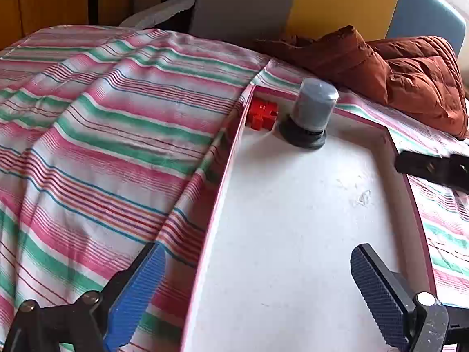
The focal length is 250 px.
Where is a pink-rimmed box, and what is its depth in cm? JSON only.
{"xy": [280, 319], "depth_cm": 15.5}
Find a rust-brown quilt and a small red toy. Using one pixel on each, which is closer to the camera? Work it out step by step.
Rust-brown quilt: at (410, 74), depth ≈ 46.4 cm
Small red toy: at (262, 113), depth ≈ 28.2 cm
Comparison: 28.2 < 46.4
Closer to the camera: small red toy
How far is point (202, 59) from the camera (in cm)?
38.5
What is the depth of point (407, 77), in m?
0.44
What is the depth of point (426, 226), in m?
0.25
